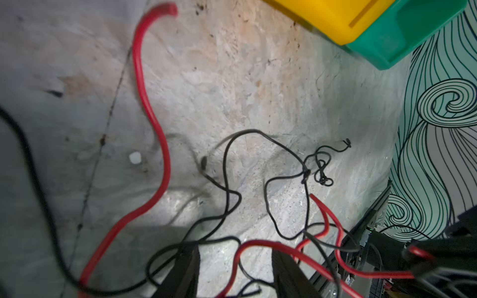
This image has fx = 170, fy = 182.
> Suppose the left side of the image were blacked out. Would the part of the yellow bin at x=341, y=19 be hidden?
No.
> Hooking the green plastic bin at x=411, y=20 and towing it rightward across the picture would take it which way, toward the centre or away from the centre?
Away from the centre.
